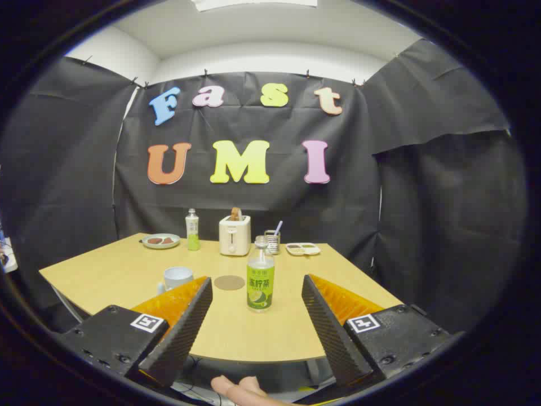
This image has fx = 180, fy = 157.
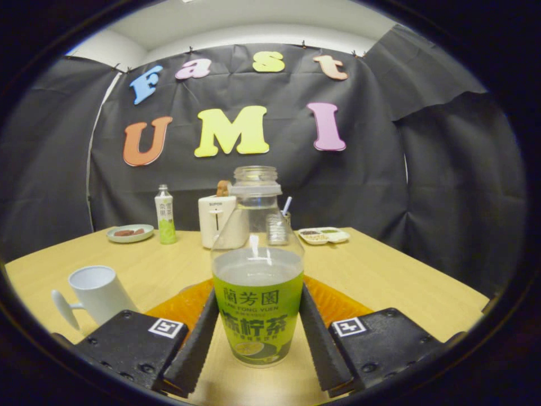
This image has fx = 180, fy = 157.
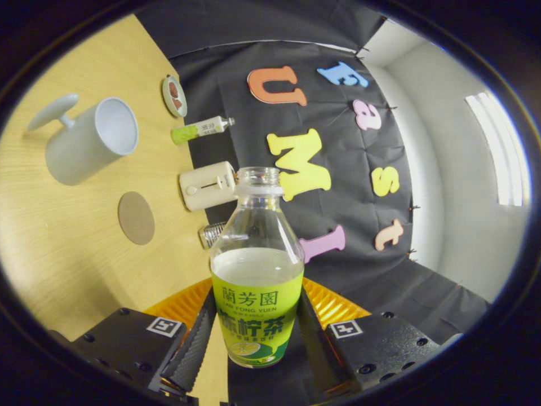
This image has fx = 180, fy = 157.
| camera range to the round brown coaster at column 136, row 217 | 0.29 m |
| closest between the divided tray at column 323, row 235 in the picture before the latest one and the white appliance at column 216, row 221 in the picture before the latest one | the white appliance |
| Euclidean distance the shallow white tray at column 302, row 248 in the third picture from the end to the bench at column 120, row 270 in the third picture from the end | 0.79 m |
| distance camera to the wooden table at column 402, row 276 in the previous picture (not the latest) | 0.27 m |
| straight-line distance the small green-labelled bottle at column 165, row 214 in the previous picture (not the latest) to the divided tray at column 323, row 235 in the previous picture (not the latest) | 0.53 m |
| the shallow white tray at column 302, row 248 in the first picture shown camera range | 0.84 m |
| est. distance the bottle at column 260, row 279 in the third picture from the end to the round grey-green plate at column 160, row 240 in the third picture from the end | 0.71 m |
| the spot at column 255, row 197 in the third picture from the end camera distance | 1.05 m |
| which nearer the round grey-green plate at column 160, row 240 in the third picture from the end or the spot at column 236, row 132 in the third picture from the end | the round grey-green plate at column 160, row 240 in the third picture from the end |
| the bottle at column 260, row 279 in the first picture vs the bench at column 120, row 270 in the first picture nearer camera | the bottle |
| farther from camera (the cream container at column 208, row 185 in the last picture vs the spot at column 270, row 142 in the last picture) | the spot at column 270, row 142 in the last picture |
